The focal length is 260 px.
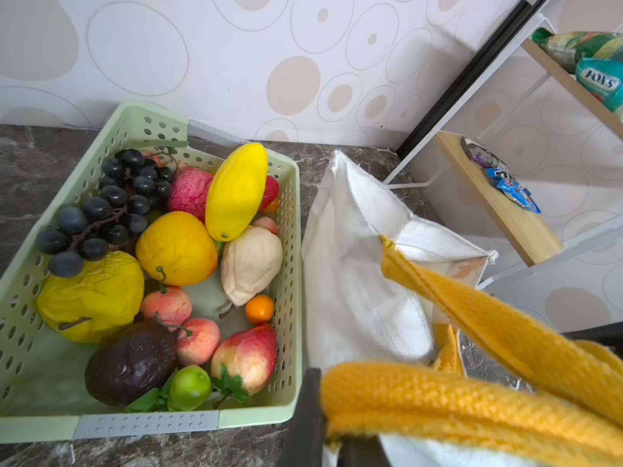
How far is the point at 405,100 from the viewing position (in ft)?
2.027

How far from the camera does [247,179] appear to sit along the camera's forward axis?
29.5 centimetres

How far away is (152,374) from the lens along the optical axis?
215mm

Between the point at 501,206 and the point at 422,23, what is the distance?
0.342 m

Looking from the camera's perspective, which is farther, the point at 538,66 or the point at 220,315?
the point at 538,66

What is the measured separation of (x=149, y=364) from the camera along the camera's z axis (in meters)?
0.214

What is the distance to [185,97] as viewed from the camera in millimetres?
404

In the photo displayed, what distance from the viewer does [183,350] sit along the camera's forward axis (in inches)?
9.79

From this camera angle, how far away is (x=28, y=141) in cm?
32.1

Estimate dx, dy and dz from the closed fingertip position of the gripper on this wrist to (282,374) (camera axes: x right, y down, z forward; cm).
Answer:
(-3.2, 7.3, 15.5)

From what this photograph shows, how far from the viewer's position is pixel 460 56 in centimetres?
57.1

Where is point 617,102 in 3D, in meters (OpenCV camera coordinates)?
(0.410, -0.165, 0.318)

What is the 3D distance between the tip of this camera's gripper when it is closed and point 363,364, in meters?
0.026

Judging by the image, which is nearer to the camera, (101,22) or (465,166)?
(101,22)

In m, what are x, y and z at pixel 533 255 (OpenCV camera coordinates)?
(0.358, 0.033, 0.394)

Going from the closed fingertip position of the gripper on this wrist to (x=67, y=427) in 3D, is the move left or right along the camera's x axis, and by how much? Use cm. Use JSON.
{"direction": "left", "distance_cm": 14.8}

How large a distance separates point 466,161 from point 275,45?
384 millimetres

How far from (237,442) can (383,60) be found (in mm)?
594

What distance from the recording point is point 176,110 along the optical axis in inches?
16.29

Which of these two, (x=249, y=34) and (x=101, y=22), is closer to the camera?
(x=101, y=22)

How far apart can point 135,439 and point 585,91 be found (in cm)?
61.2

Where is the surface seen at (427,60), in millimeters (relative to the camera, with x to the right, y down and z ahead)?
(250, -346, 541)

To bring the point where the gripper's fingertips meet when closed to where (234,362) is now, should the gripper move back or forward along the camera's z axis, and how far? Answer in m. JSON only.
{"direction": "forward", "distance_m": 0.145}

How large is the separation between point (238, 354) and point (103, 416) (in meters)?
0.094

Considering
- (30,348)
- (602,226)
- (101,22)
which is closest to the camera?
(30,348)

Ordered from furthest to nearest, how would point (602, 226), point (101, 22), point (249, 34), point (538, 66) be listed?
point (538, 66)
point (602, 226)
point (249, 34)
point (101, 22)

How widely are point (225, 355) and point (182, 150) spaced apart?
250 millimetres
